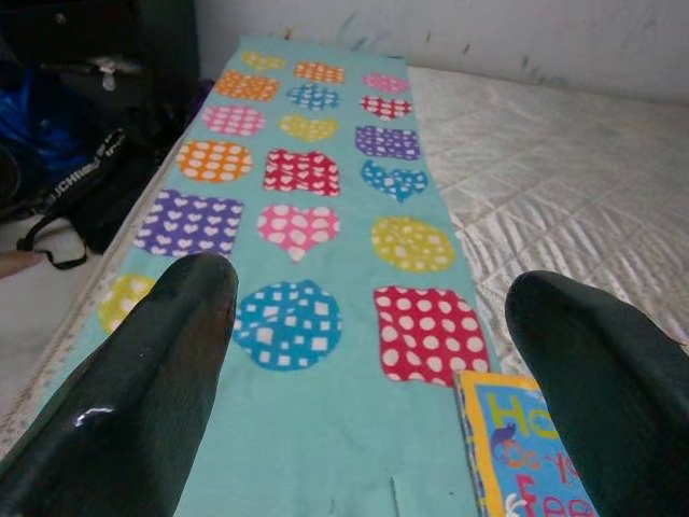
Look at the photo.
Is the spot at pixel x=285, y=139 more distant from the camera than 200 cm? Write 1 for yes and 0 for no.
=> 0
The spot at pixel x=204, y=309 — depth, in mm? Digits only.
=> 79
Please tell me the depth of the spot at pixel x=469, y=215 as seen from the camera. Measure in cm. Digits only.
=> 77
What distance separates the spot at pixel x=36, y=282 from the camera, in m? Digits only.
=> 1.03
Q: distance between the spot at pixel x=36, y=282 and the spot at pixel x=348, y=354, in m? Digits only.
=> 0.92
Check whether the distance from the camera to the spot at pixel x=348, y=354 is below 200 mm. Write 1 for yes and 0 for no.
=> 0
